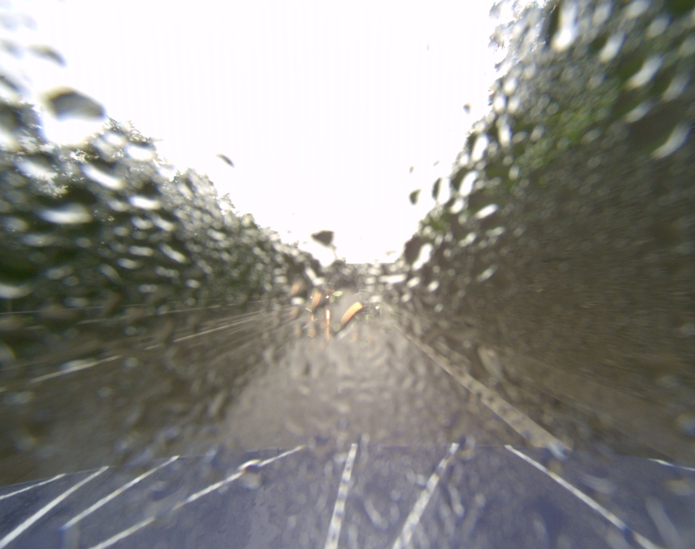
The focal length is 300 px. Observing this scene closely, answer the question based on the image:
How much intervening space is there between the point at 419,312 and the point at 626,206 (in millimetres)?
11306

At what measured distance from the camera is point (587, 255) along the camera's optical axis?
479 centimetres

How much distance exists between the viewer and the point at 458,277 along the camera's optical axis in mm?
11000

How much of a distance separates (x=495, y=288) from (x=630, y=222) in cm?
374

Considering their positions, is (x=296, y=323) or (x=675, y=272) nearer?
(x=675, y=272)

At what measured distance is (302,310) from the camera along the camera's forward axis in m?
25.5

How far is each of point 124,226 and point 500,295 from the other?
121ft

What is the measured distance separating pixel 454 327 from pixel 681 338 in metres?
6.78

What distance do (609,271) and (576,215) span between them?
1559mm

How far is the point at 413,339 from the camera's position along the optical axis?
968 centimetres

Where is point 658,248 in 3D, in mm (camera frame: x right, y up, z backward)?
(3901, 318, -3679)

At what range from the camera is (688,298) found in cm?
307

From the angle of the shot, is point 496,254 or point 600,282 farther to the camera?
point 496,254

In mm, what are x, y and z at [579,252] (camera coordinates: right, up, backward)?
(3906, 348, -4968)

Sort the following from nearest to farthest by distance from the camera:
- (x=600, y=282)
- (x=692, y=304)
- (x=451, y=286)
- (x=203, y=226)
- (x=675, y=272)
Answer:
(x=692, y=304)
(x=675, y=272)
(x=600, y=282)
(x=451, y=286)
(x=203, y=226)

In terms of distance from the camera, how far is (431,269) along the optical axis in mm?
15662

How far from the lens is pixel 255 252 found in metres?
50.9

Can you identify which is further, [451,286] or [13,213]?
[13,213]

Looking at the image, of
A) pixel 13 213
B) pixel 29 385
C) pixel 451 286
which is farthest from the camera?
pixel 13 213

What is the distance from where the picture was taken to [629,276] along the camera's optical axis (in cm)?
390

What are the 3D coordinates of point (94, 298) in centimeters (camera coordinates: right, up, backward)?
(-2012, -201, -2425)

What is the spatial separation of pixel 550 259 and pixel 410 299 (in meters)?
13.8

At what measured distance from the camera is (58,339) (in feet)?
26.2
